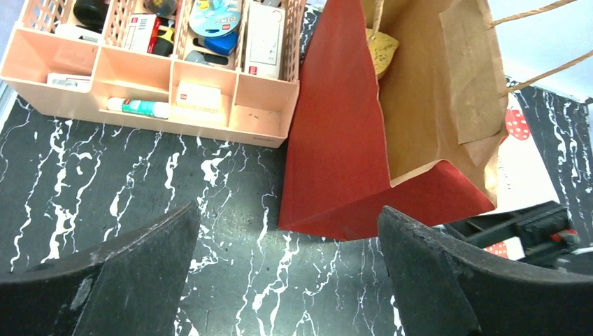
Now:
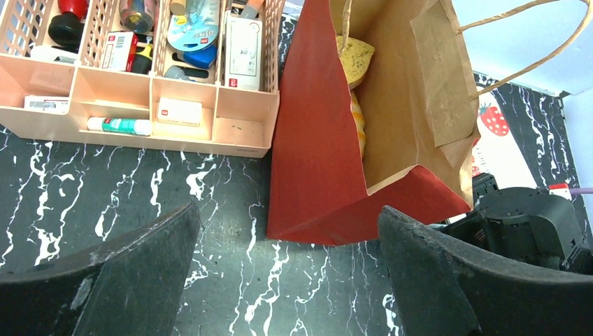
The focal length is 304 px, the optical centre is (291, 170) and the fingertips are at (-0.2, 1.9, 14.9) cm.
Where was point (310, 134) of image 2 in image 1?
[331, 124]
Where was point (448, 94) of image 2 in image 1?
[475, 91]
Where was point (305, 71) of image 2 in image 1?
[327, 61]
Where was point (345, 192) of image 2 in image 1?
[366, 184]
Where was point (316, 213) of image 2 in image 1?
[332, 204]
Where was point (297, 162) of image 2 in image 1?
[314, 152]
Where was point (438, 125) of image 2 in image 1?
[462, 122]
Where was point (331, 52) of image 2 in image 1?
[359, 42]
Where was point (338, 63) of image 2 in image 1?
[366, 52]
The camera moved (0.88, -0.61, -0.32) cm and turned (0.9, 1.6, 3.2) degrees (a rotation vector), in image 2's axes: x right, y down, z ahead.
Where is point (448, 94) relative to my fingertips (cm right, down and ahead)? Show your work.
Same point in image 1: (475, 91)
Lens distortion: small, but the point shifts too little to triangulate reliably
Estimated depth ≈ 29.7 cm
Right of the camera ≈ 15.6 cm
Down from the camera ≈ -7.5 cm
From the fingertips = (right, down, depth) − fingertips = (15.6, -7.5, 29.7) − (-0.2, 1.9, 14.9) = (15.8, -9.4, 14.8) cm
Would closing now pinch that exact spot? no
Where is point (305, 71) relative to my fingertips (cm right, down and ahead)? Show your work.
Same point in image 1: (327, 61)
Lens distortion: small
Corrected for the turn = (327, 61) rotated by (-0.9, -1.6, -3.2) degrees = (312, 65)
Disparity in x = 312 − 305 = 7 px, too small to triangulate
Estimated depth ≈ 32.5 cm
Right of the camera = (x − centre x) × depth ÷ focal length = (305 − 291) × 32.5 ÷ 304 = 1.5 cm
Down from the camera = (y − centre y) × depth ÷ focal length = (71 − 170) × 32.5 ÷ 304 = -10.6 cm
From the fingertips = (right, down, depth) − fingertips = (1.5, -10.6, 32.5) − (-0.2, 1.9, 14.9) = (1.7, -12.5, 17.6) cm
Would closing now pinch that exact spot? no
